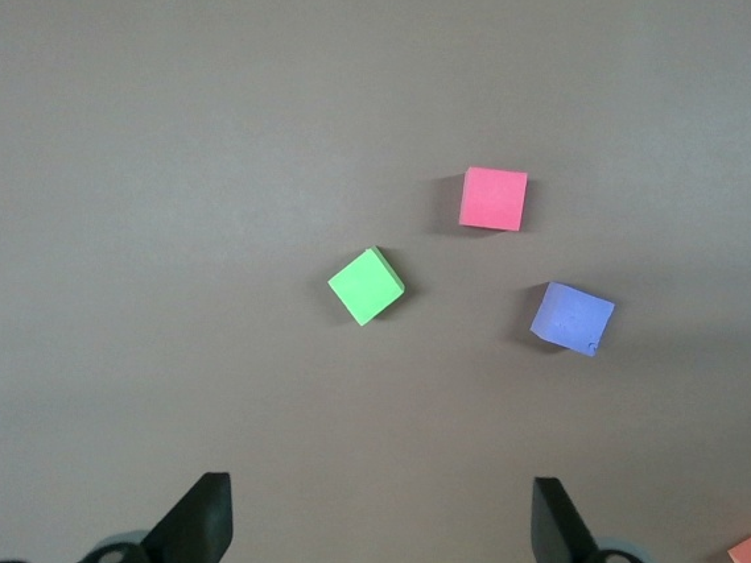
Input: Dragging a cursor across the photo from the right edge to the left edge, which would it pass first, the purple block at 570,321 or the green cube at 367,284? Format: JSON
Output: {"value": "the purple block"}
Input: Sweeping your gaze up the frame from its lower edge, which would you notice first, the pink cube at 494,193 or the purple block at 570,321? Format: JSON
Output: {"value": "the purple block"}
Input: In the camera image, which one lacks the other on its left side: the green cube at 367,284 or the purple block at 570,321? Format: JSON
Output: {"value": "the green cube"}
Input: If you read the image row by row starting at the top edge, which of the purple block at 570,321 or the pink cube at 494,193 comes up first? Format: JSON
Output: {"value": "the pink cube"}
